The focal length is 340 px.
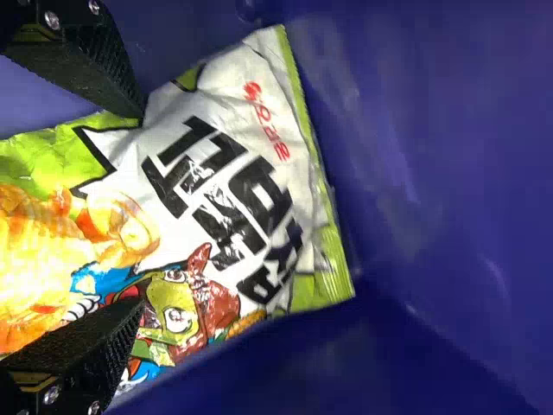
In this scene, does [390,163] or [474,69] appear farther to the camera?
[390,163]

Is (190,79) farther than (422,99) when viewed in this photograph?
Yes

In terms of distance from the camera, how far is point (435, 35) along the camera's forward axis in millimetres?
109

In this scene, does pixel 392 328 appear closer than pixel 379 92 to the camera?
No

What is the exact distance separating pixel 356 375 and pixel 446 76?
0.503 feet

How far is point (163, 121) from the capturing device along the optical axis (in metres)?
0.172

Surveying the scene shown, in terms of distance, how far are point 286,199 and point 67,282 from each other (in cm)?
11.2

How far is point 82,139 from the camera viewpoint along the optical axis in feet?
0.569

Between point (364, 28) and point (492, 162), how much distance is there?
7.2 centimetres

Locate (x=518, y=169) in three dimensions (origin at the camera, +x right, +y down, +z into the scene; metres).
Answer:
(0.073, -0.011, 0.104)

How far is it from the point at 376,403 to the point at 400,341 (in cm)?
3.8

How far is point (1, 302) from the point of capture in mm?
145

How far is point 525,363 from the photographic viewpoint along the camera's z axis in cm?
13.7

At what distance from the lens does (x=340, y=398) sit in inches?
6.91

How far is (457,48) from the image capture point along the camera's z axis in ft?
0.340

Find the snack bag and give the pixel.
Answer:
(241, 173)

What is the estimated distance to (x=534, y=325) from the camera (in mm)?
125

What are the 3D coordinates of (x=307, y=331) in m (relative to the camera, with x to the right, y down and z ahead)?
(0.017, 0.082, 0.220)
